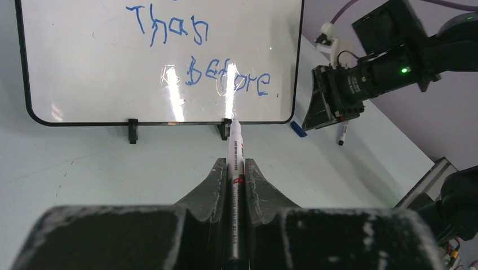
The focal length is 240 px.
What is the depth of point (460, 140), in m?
0.62
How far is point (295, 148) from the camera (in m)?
0.49
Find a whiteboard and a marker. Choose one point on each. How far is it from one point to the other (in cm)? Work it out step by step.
Whiteboard: at (160, 62), depth: about 37.2 cm
Marker: at (342, 137), depth: about 54.6 cm
Gap across the image: about 37.4 cm
Depth gap = 54.6 - 37.2 = 17.4 cm
Total distance = sqrt(gap across the image^2 + depth gap^2) = sqrt(37.4^2 + 17.4^2) = 41.2 cm
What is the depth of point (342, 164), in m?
0.51
